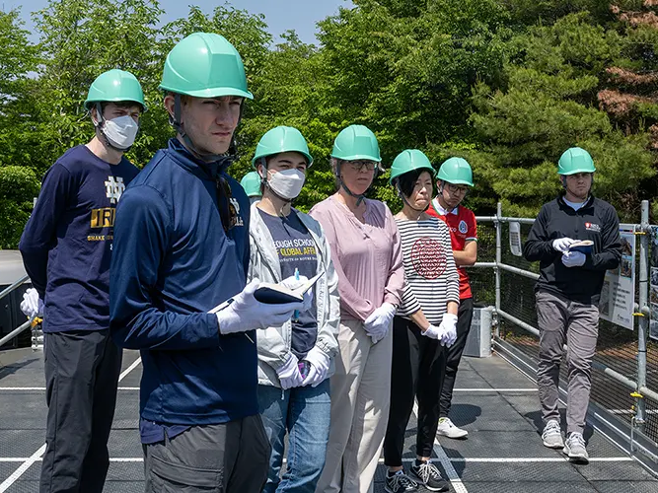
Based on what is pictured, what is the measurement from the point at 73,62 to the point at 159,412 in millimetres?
26227

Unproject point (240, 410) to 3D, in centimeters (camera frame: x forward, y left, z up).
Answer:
(218, 26, -48)

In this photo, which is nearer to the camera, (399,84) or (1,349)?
(1,349)

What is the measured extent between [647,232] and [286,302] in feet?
14.3

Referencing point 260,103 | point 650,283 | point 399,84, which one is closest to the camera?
point 650,283

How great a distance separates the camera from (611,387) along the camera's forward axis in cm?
778

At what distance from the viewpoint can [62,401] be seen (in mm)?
3540

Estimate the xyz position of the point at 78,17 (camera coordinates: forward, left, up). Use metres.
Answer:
(26.44, 8.91, 8.16)

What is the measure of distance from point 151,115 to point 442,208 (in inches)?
867

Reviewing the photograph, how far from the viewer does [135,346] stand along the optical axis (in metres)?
2.04

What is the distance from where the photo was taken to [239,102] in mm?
2229

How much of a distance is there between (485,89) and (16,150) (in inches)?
699

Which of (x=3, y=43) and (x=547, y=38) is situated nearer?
(x=547, y=38)

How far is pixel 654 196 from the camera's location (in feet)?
56.0

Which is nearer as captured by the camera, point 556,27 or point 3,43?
point 556,27

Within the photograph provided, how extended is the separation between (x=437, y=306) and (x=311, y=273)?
149cm

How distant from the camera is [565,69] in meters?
18.3

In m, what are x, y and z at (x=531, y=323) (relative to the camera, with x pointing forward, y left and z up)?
(9.54, -2.60, -0.99)

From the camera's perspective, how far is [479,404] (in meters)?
7.33

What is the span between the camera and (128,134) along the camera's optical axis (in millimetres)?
3955

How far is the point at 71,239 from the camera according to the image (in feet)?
12.1

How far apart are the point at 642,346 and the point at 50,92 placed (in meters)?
26.4

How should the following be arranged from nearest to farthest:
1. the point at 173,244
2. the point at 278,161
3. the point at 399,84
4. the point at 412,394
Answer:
the point at 173,244 < the point at 278,161 < the point at 412,394 < the point at 399,84
